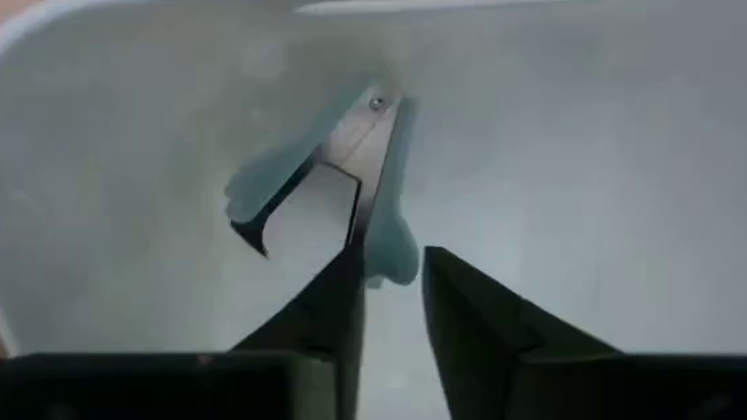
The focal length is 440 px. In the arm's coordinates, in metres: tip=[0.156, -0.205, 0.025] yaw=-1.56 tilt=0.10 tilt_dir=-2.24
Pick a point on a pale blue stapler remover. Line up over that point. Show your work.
Pale blue stapler remover: at (390, 200)
Where the gripper would land: (381, 229)
Error right in the image ≈ 0.005 m
Error up in the image ≈ 0.003 m
Image right, in the arm's axes = (cos(yaw), sin(yaw)) = (cos(-1.56), sin(-1.56)) = (0.011, -1.000)
Image up, in the arm's axes = (-sin(yaw), cos(yaw)) = (1.000, 0.011)
Move = error right * image right + error up * image up = 0.005 * (0.011, -1.000) + 0.003 * (1.000, 0.011) = (0.003, -0.005) m
Goal = tip + move = (0.156, -0.205) + (0.003, -0.005) = (0.159, -0.210) m
Distance to move = sqrt(0.003^2 + (-0.005)^2) = 0.006 m
Already lined up (within 0.02 m)? 0.006 < 0.02, so yes
